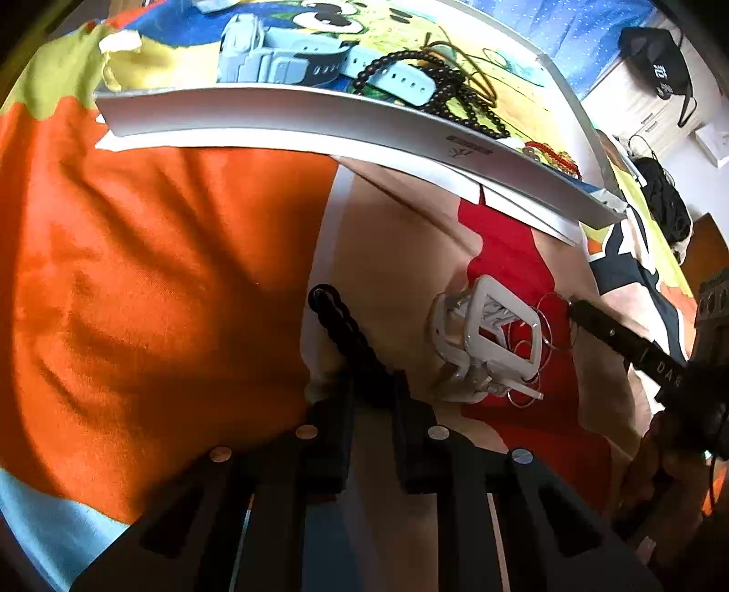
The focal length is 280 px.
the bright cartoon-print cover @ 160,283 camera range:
7 cm
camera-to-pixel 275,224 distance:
11 cm
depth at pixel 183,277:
8 cm
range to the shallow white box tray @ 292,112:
9 cm
